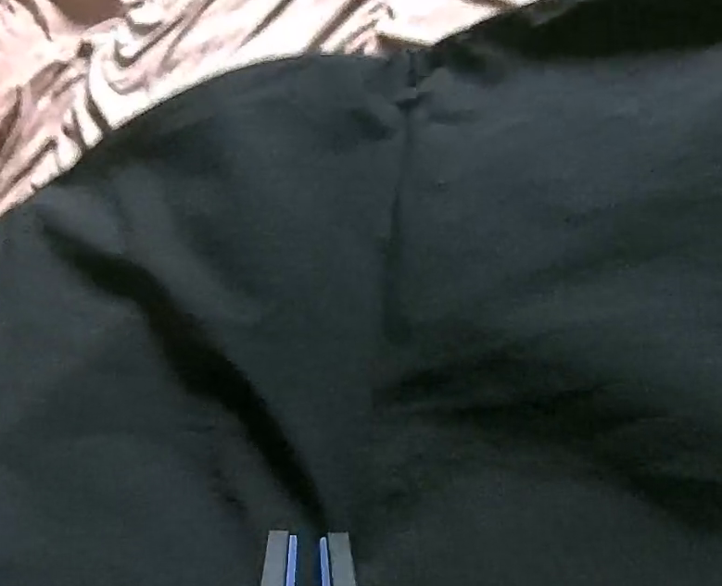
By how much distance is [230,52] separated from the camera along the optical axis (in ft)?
1.221

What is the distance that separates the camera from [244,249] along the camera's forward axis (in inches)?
6.31

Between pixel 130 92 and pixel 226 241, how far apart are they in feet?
1.127

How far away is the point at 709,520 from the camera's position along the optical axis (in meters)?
0.097

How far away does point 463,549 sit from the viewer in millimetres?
112

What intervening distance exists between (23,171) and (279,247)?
476mm

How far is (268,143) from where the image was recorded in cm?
18.1

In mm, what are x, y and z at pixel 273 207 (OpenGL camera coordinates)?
(-24, 24, -166)

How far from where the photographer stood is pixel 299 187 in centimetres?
17.1

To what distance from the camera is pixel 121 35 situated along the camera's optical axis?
522 millimetres

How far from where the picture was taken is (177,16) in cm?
46.3

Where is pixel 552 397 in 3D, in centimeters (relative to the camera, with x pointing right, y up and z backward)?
(4.2, -2.1, -12.3)

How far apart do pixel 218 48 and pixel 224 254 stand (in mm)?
286

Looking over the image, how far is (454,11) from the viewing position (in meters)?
0.269

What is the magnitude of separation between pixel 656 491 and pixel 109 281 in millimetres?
159

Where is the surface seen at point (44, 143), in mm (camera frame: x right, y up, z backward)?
(-301, 161, -512)

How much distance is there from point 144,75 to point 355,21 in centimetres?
21.1

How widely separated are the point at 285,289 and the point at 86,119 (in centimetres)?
40.6
